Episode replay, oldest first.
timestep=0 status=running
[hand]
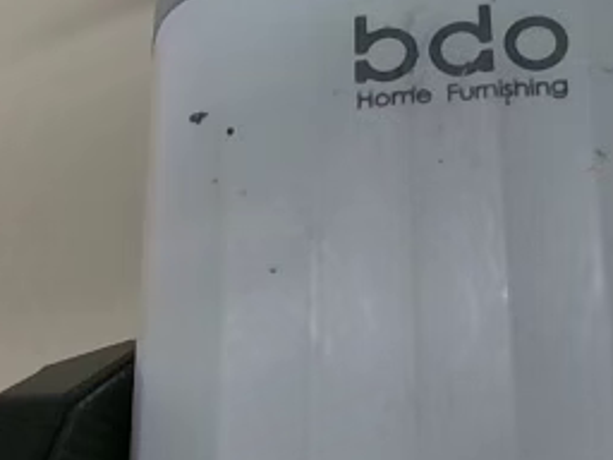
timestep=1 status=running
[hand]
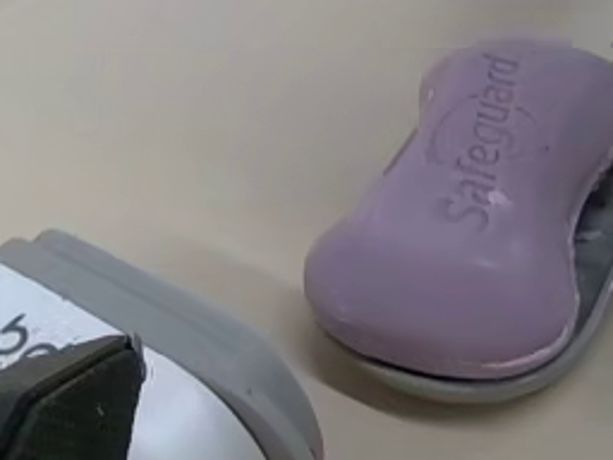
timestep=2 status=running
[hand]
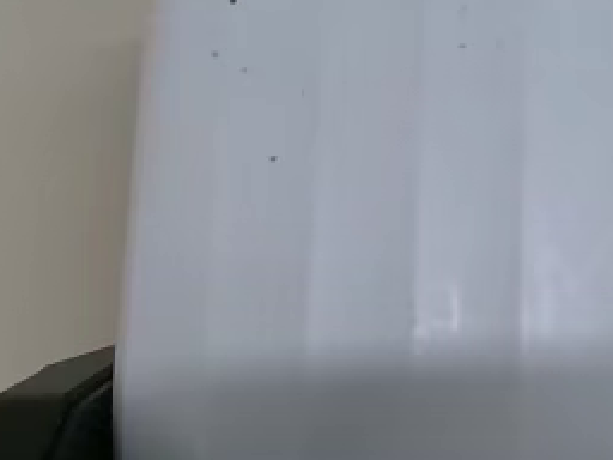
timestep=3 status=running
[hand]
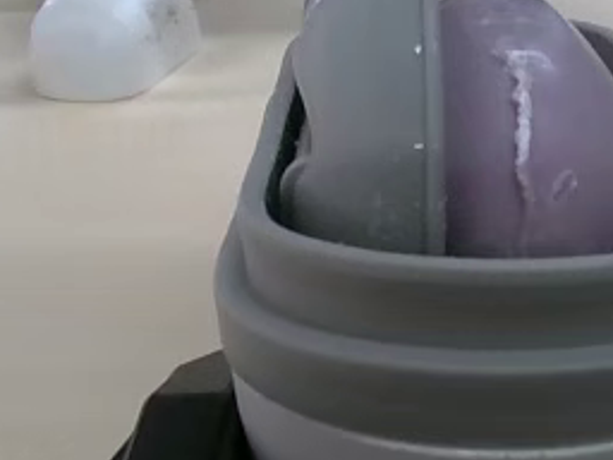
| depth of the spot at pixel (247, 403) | 71 mm |
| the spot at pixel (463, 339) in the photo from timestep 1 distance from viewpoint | 157 mm |
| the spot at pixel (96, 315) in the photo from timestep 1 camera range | 142 mm |
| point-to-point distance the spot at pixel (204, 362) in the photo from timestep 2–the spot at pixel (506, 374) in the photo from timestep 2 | 23 mm |
